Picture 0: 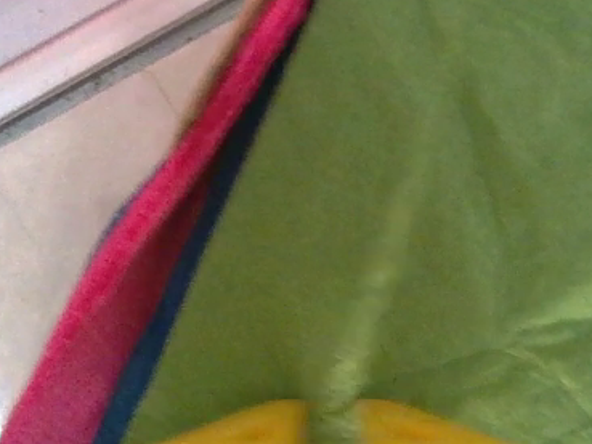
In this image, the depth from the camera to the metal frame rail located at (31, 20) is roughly 16.1 cm.
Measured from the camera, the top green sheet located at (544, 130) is 7.3 cm away.
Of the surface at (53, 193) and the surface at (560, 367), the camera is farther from the surface at (53, 193).
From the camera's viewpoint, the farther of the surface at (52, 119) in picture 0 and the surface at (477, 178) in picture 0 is the surface at (52, 119) in picture 0.
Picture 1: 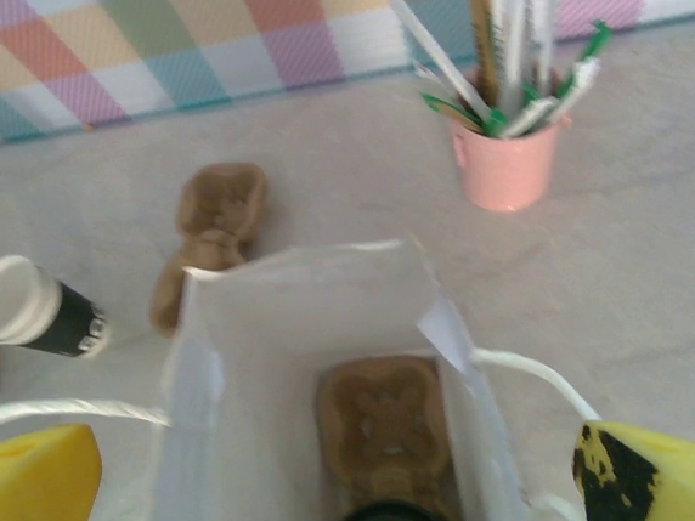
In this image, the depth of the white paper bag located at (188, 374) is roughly 22.2 cm.
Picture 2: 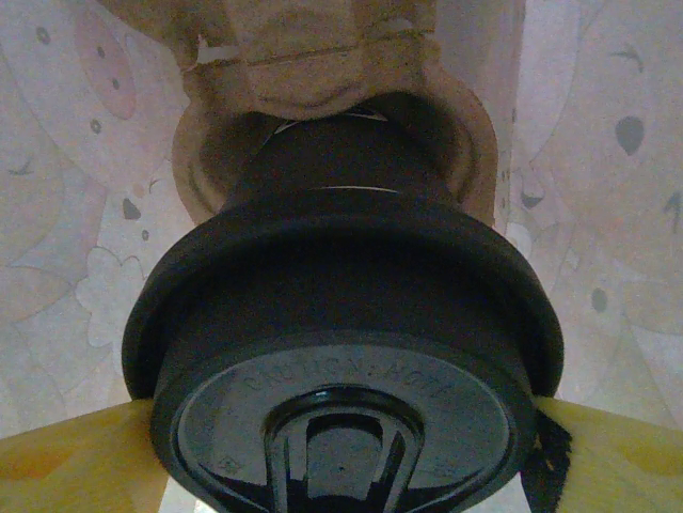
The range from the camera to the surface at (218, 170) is 13.8 cm.
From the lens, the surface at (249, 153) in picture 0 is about 7.4 cm away.
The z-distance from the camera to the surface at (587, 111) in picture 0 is 7.4 cm.
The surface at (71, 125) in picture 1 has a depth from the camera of 76.1 cm.
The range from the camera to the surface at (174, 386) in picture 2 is 6.7 cm.
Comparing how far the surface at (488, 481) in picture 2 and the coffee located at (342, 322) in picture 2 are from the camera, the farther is the surface at (488, 481) in picture 2.
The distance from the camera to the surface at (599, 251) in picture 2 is 9.2 cm.
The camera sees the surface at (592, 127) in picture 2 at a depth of 8.7 cm.
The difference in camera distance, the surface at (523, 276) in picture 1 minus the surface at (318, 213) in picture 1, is -9.0 cm.
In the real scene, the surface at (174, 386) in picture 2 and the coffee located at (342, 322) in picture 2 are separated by 3.0 cm, point to point.
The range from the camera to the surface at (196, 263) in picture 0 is 8.0 cm.
